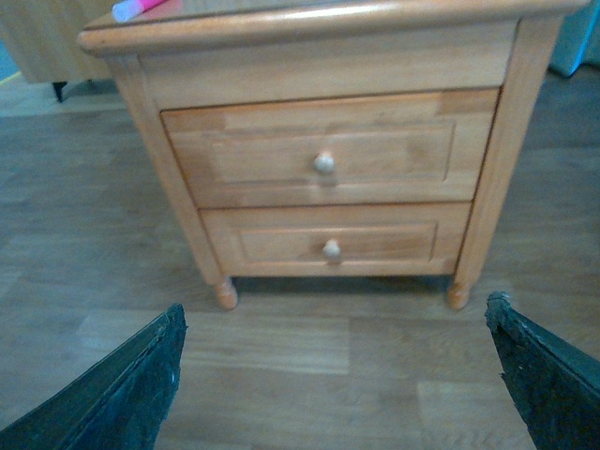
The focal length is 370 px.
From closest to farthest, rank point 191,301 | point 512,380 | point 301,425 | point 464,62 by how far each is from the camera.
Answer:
1. point 512,380
2. point 464,62
3. point 301,425
4. point 191,301

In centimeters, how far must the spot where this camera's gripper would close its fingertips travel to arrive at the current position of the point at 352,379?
52.8

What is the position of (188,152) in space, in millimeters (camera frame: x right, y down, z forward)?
(-139, -96, 462)

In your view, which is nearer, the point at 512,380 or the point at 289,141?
the point at 512,380

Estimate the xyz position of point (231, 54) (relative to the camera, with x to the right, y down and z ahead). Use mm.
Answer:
(-71, -177, 376)

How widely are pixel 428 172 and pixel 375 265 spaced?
18.2 centimetres

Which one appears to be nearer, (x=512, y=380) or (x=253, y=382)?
(x=512, y=380)

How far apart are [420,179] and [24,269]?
0.90 m

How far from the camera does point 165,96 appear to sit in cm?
41.5

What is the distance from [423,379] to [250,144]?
0.43 m

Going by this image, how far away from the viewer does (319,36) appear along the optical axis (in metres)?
0.35

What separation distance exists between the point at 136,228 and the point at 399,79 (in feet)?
2.49

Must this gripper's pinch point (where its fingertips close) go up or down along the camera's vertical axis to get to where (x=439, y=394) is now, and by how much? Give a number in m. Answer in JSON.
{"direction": "down", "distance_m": 0.220}

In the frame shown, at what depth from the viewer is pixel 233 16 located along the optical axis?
13.77 inches

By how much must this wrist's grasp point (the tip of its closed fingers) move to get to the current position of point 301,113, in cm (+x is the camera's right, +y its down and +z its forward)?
(-0.7, -15.1, 31.2)

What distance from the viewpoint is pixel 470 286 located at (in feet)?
1.97

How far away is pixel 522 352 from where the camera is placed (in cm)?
8.6

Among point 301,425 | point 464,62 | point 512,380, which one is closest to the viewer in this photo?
point 512,380

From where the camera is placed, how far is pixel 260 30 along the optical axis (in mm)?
348

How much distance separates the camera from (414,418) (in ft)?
1.72

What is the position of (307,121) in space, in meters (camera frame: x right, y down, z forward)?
(0.007, -0.121, 0.418)

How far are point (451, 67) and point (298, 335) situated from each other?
0.47m

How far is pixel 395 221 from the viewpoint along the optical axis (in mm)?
510

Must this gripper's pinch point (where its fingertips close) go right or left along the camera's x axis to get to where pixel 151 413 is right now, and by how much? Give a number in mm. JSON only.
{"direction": "left", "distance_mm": 41}

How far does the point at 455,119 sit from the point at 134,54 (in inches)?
13.58

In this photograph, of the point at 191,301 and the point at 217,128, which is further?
the point at 191,301

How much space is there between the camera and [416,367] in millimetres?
579
